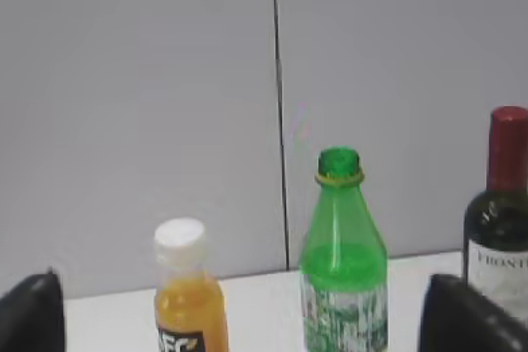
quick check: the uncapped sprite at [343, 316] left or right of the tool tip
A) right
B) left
A)
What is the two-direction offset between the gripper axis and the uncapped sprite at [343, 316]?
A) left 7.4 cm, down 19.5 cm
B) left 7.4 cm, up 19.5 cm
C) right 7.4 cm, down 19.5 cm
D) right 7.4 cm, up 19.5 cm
C)
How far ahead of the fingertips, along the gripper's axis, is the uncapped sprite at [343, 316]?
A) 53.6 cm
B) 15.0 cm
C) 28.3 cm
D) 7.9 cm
C)
